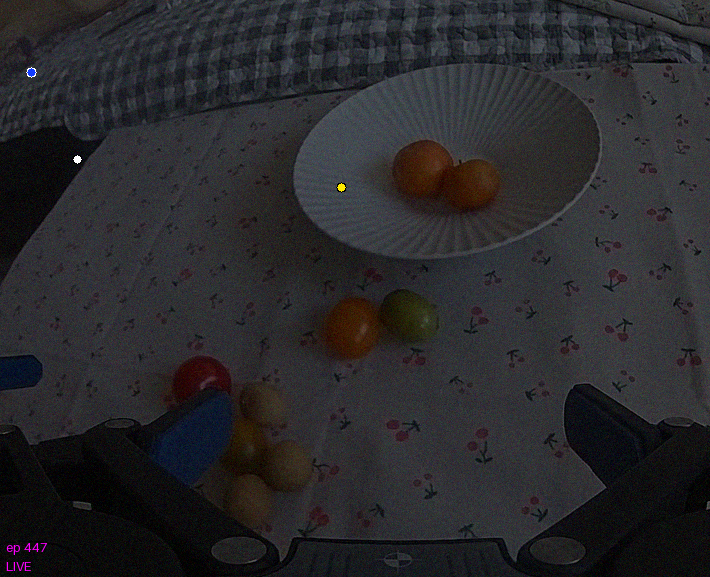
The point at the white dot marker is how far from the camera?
67.8 cm
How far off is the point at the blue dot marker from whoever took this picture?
75.9 cm
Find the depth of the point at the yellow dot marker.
37.9 cm
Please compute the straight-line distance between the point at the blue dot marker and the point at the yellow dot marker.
72.9 cm
